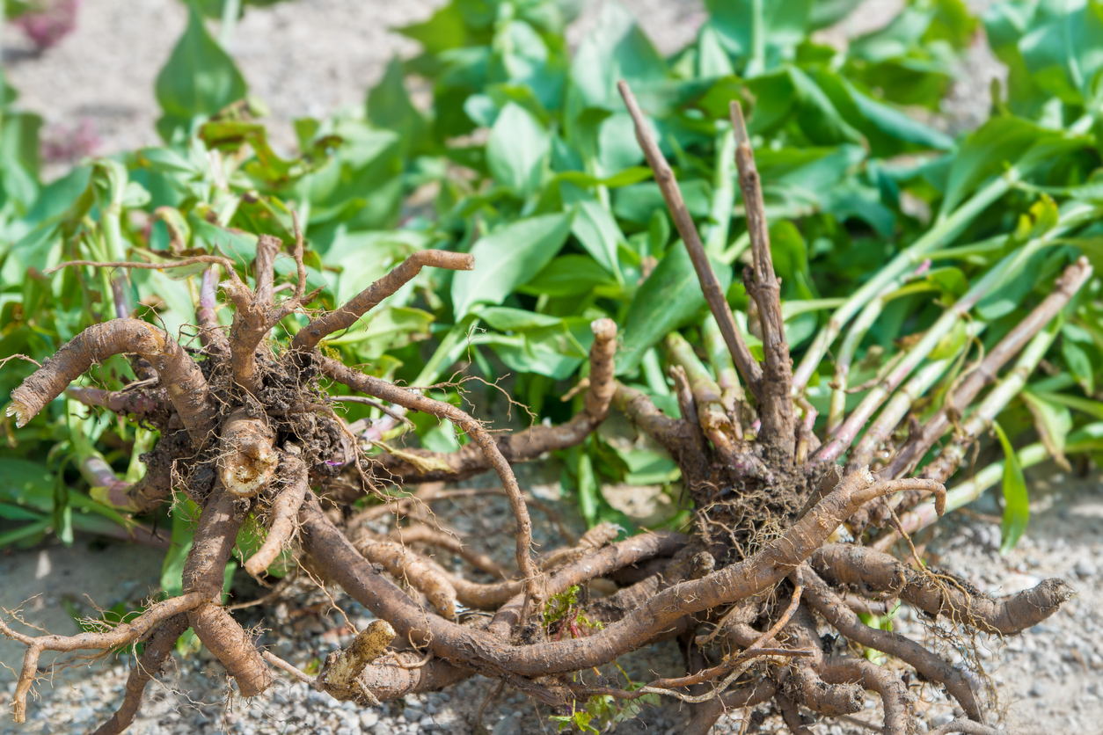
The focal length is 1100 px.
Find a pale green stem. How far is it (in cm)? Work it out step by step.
Pixel: (919, 253)
Opposite edges: (793, 374), (1089, 114)
Span in the image = √((1089 - 793)² + (374 - 114)²) = 394 px
Actual span ≈ 19.5 cm
Distance from the camera = focal length · actual span / span in the image = 1100 · 19.5 / 394 = 54.4 cm
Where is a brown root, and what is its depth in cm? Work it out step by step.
Pixel: (940, 591)
Opposite edges: (810, 560), (1052, 613)
Span in the image = √((1052 - 810)² + (613 - 560)²) = 248 px
Actual span ≈ 9.1 cm
Distance from the camera = focal length · actual span / span in the image = 1100 · 9.1 / 248 = 40.4 cm
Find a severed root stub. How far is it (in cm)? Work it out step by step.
Pixel: (355, 665)
Opposite edges: (333, 695), (385, 621)
Span in the image = √((385 - 333)² + (695 - 621)²) = 90 px
Actual span ≈ 3.1 cm
Distance from the camera = focal length · actual span / span in the image = 1100 · 3.1 / 90 = 37.9 cm
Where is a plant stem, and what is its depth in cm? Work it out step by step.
Pixel: (693, 246)
Opposite edges: (622, 81), (756, 389)
Span in the image = √((756 - 622)² + (389 - 81)²) = 336 px
Actual span ≈ 14.0 cm
Distance from the camera = focal length · actual span / span in the image = 1100 · 14.0 / 336 = 45.8 cm
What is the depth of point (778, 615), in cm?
41.6
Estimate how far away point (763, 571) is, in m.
0.392
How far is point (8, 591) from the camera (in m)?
0.482
